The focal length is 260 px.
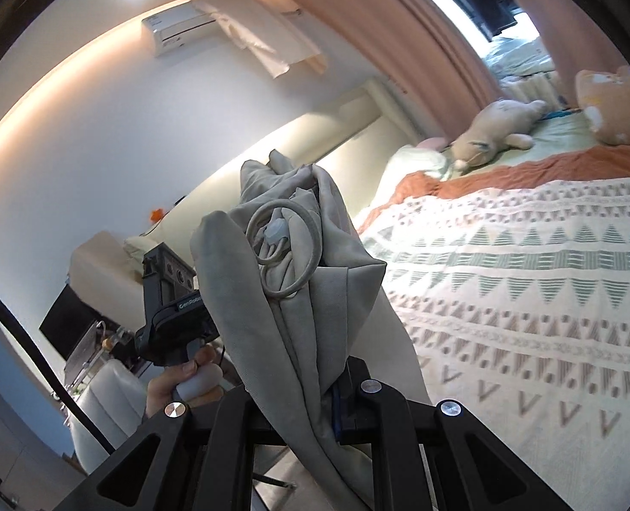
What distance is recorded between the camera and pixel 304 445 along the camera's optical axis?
0.07m

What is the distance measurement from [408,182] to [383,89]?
2.642 ft

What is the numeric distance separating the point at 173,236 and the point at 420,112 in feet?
5.22

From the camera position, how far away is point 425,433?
0.06 metres

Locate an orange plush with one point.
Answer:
[613, 103]

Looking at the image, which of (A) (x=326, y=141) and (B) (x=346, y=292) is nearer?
(B) (x=346, y=292)

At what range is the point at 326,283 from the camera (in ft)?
0.29

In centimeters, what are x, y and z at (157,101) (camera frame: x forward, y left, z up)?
(107.7, 81.3, 82.8)

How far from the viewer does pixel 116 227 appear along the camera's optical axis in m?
1.03

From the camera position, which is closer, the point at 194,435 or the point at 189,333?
the point at 194,435

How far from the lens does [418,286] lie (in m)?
0.72

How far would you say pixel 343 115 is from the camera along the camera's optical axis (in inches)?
55.45

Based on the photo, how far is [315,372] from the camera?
7.7 cm

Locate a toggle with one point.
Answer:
[277, 235]

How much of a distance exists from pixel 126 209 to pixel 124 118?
0.51 metres

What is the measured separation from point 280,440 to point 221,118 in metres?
1.47

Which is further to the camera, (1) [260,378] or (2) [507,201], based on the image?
(2) [507,201]

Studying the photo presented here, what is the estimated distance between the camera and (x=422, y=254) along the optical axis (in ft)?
2.71

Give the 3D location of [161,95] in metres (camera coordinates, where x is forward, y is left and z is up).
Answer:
(1.082, 0.804, 0.869)
